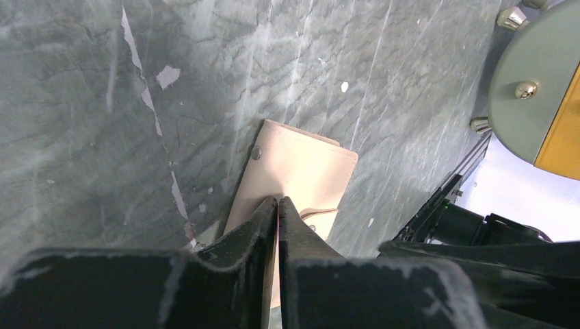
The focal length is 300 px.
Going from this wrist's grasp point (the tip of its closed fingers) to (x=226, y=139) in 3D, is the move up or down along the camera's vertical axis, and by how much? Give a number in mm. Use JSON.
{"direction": "up", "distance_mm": 29}

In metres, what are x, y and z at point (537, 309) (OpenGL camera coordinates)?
(0.115, -0.066, -0.136)

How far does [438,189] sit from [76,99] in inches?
18.77

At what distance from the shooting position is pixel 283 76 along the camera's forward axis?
0.473ft

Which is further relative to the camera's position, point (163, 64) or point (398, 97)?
point (398, 97)

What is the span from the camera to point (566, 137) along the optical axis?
1.205 ft

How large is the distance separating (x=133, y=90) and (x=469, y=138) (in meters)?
0.537

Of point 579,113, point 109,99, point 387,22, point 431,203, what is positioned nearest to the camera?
point 109,99

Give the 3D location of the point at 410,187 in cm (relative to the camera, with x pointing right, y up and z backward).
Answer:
(14.5, -2.5, -35.2)

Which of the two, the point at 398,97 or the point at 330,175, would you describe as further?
the point at 398,97

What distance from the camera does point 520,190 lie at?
63.2 cm

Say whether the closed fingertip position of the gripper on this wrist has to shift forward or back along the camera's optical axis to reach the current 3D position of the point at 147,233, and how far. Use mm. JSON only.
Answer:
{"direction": "back", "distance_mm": 29}

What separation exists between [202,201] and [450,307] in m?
0.118

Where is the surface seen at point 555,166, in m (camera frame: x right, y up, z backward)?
(0.358, 0.000, -0.393)

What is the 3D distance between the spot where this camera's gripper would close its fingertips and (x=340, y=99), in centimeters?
8.0

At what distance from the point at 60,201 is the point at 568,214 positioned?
31.82 inches

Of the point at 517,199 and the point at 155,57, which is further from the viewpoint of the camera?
the point at 517,199

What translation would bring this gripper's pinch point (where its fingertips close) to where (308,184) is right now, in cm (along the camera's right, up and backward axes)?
(1.7, 0.8, -1.0)

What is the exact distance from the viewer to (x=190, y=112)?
0.379 feet

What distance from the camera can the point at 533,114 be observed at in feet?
1.246

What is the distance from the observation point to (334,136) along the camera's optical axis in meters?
0.195

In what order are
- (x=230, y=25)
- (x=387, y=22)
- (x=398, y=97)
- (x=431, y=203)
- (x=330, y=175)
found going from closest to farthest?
(x=230, y=25) → (x=330, y=175) → (x=387, y=22) → (x=398, y=97) → (x=431, y=203)

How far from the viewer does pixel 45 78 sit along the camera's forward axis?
81 millimetres

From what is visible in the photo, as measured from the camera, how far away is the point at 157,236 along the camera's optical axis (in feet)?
0.406

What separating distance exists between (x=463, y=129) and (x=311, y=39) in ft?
1.277

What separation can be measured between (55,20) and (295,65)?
0.096 m

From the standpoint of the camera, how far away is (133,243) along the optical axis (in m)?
0.117
